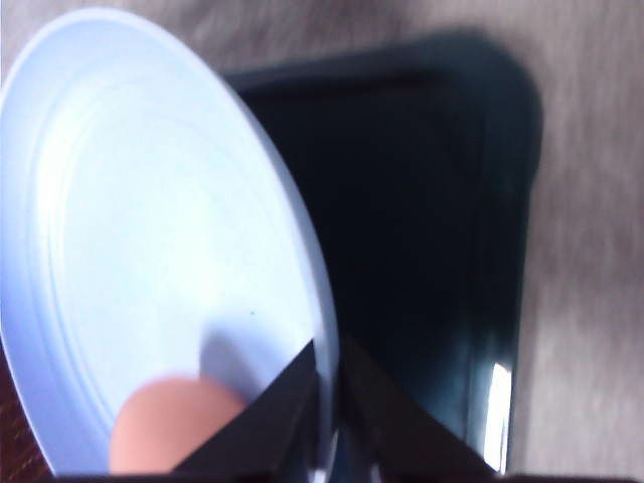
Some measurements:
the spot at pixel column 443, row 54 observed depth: 12 cm.
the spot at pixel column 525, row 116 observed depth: 11 cm.
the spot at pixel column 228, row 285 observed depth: 15 cm.
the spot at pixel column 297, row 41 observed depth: 15 cm.
